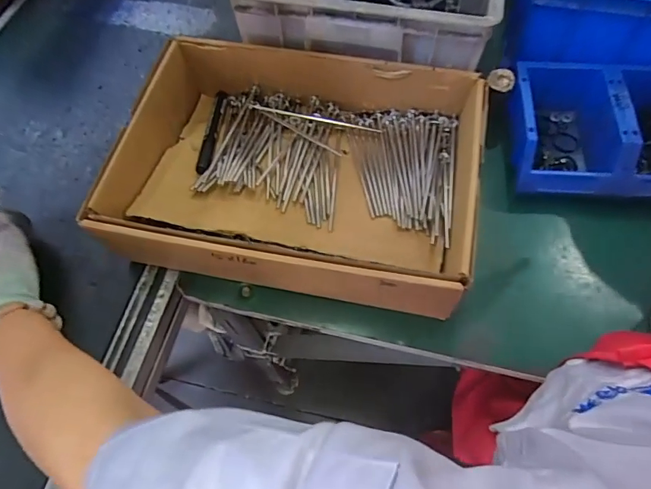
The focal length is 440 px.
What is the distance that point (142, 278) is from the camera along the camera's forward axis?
1.635ft

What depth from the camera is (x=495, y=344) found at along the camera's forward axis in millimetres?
446

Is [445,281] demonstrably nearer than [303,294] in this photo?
Yes

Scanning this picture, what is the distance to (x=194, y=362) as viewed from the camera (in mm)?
1159

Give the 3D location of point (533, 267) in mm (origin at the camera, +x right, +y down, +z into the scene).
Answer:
(232, 26, 491)

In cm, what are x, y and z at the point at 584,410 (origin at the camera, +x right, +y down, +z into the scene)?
(11.5, 7.4, 19.5)

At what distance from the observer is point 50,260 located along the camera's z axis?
551 mm

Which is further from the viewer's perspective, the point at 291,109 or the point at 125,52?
the point at 125,52

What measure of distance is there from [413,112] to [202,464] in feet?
1.503

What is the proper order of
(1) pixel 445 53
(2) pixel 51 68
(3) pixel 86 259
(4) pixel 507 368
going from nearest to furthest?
(4) pixel 507 368
(1) pixel 445 53
(3) pixel 86 259
(2) pixel 51 68

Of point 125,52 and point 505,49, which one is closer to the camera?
point 505,49

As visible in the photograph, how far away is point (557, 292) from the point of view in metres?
0.475

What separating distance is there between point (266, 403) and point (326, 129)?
2.603ft

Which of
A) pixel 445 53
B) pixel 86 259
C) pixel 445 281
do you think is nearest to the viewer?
pixel 445 281

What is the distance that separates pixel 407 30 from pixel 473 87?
0.098m

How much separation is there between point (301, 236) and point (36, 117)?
45.3 cm

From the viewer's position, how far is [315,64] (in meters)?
0.515

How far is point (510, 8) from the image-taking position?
1.778 ft

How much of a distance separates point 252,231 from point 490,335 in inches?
10.50

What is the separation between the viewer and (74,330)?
53.1 centimetres

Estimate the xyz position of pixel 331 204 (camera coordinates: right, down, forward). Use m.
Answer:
(0.007, -0.043, 0.473)

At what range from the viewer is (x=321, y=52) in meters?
0.505

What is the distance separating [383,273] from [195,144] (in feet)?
0.967
